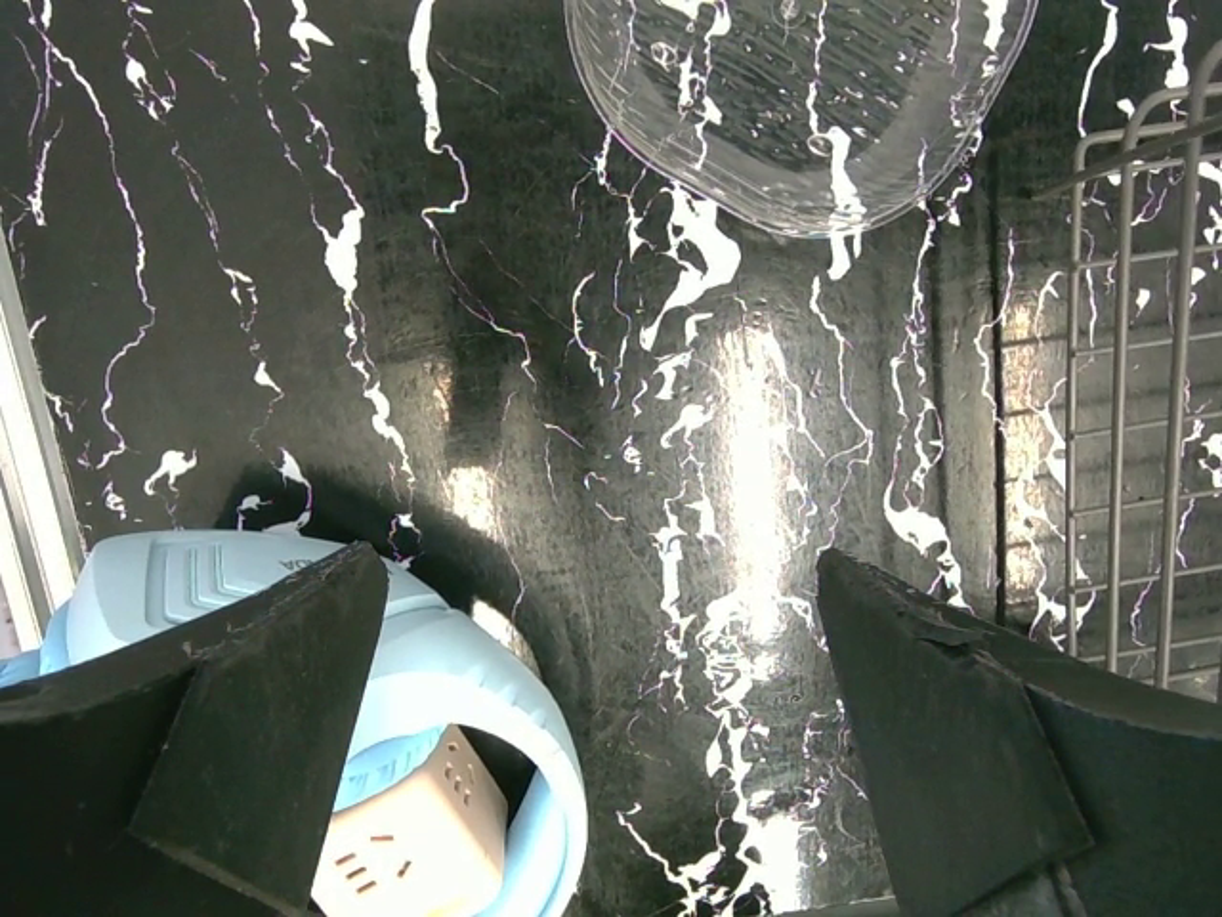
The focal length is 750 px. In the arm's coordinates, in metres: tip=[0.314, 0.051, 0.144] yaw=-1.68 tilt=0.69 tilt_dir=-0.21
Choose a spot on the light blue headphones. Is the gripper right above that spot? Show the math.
Light blue headphones: at (440, 673)
Going straight down, the gripper lands at: (580, 453)
Error right in the picture ≈ -0.044 m
Error up in the picture ≈ -0.055 m
Picture right, in the arm's axes = (cos(yaw), sin(yaw)) = (cos(-1.68), sin(-1.68)) = (-0.109, -0.994)
Picture up, in the arm's axes = (-sin(yaw), cos(yaw)) = (0.994, -0.109)
Move = error right × picture right + error up × picture up = -0.044 × (-0.109, -0.994) + (-0.055) × (0.994, -0.109) = (-0.050, 0.050) m
Goal = tip + move = (0.314, 0.051) + (-0.050, 0.050) = (0.264, 0.101) m
Length of the move = √((-0.050)² + 0.050²) = 0.071 m
Lined up (within 0.02 m)? 0.071 ≥ 0.02, so no
